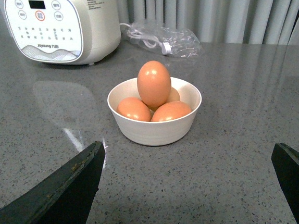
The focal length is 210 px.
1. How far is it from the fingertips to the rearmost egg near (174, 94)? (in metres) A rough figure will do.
0.19 m in a straight line.
